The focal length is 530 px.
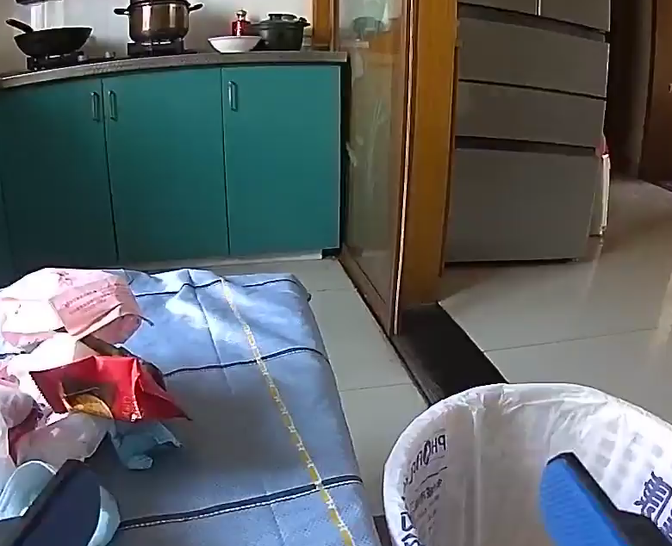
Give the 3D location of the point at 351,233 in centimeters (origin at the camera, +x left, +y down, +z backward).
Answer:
(-5.8, -14.3, -192.9)

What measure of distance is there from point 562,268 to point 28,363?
7.048ft

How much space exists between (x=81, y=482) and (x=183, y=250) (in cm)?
190.8

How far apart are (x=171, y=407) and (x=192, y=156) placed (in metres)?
1.63

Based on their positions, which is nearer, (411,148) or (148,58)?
(411,148)

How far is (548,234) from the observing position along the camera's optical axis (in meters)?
2.07

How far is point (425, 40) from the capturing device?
1.29 metres

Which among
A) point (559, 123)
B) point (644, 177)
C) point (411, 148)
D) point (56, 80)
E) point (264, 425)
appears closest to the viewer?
point (264, 425)

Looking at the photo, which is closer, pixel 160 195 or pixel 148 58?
pixel 148 58

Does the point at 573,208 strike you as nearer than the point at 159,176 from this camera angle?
No

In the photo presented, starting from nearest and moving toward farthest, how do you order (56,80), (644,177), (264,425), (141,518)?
(141,518)
(264,425)
(56,80)
(644,177)

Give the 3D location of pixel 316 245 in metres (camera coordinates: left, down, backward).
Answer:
(0.074, -0.105, -2.044)

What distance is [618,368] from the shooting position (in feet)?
4.53

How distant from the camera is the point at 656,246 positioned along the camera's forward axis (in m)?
2.50

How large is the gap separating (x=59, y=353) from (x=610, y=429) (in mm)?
460

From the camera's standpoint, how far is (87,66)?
5.212 ft

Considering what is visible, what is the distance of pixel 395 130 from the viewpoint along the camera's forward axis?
1422 millimetres

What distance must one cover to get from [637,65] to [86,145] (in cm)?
455.4

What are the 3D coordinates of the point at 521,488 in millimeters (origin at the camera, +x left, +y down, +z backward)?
(-182, 207, -464)

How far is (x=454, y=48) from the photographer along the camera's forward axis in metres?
1.43

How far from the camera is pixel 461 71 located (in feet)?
5.70

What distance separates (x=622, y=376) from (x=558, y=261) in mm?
915

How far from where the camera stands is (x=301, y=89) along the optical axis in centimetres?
180.6
